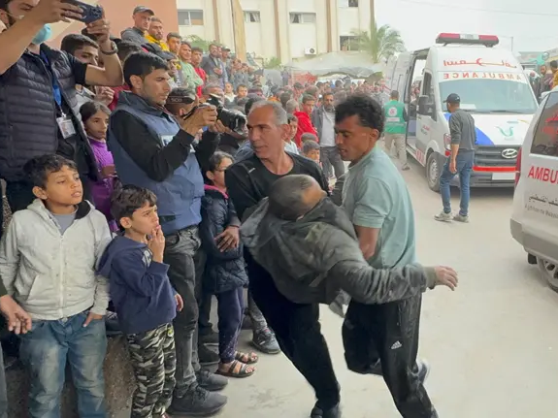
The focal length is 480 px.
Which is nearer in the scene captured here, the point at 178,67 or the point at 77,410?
the point at 77,410

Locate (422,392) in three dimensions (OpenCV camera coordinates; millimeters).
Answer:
(676, 864, 2290)

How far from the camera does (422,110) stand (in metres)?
8.91

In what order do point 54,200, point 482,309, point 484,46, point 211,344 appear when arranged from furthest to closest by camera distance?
point 484,46 → point 482,309 → point 211,344 → point 54,200

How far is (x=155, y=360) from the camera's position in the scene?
2.37 m

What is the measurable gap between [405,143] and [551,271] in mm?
6507

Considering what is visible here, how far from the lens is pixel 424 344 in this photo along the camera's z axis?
3618 mm

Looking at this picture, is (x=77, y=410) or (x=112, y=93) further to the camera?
(x=112, y=93)

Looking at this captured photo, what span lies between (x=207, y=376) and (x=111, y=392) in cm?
60

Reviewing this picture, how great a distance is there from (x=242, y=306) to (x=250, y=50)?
127 ft

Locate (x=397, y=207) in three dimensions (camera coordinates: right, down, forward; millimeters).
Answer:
(516, -9, 2118)

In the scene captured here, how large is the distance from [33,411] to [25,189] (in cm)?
101

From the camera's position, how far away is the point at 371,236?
2.06 metres

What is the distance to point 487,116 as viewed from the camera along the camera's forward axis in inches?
315

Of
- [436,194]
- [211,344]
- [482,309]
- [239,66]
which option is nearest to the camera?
[211,344]

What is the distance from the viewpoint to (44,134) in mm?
2224

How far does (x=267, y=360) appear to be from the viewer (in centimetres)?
343

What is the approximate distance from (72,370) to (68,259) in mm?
566

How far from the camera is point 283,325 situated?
2.46m

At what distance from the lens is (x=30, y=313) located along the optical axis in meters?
2.09

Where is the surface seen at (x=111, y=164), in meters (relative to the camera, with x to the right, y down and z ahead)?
(-1.07, -0.28, 3.07)

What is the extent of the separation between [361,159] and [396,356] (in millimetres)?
913

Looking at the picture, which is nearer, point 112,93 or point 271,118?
point 271,118
